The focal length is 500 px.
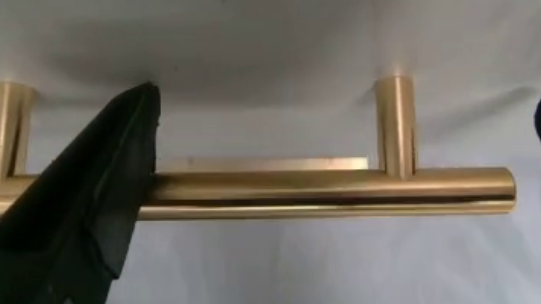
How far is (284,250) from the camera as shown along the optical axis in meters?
0.536

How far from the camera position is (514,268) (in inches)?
20.28

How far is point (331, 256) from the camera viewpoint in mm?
532

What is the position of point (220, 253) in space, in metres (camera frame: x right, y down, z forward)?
(-0.052, 0.107, 0.541)

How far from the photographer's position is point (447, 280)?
51.9 centimetres

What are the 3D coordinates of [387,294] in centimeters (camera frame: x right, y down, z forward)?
(12.3, 14.9, 52.2)

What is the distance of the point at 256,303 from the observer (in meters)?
0.530

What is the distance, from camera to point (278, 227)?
539mm

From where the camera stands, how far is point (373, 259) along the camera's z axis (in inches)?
20.80

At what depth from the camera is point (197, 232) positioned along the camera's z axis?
21.46 inches

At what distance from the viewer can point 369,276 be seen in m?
0.526
